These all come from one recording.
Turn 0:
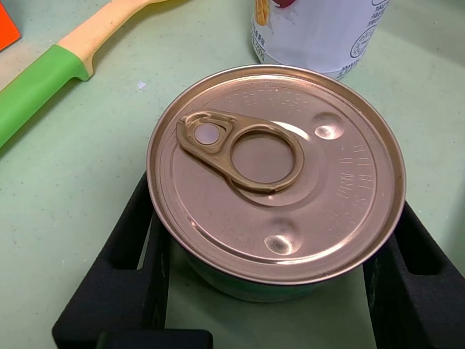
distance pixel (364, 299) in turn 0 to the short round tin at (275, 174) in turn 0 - 6.8 cm
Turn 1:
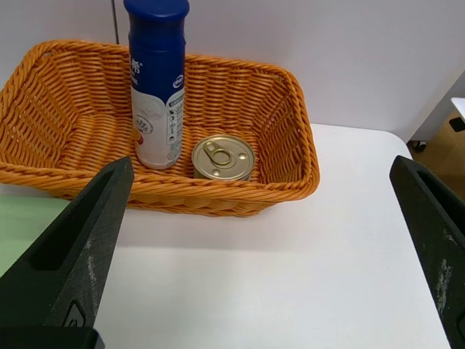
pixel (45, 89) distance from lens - 36.6 cm
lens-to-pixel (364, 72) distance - 43.7 cm
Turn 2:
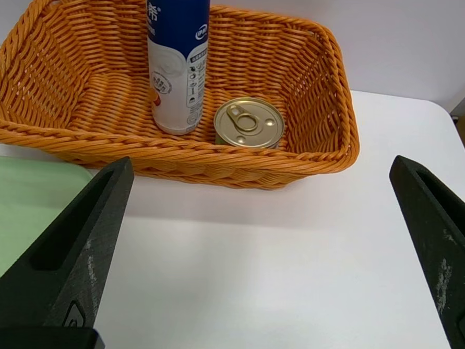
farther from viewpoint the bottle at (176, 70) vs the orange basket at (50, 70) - The orange basket
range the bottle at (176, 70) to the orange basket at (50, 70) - 13.5 cm
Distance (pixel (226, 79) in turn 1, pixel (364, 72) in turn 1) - 17.9 cm
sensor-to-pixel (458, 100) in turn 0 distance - 17.2 cm
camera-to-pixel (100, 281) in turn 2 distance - 9.4 cm
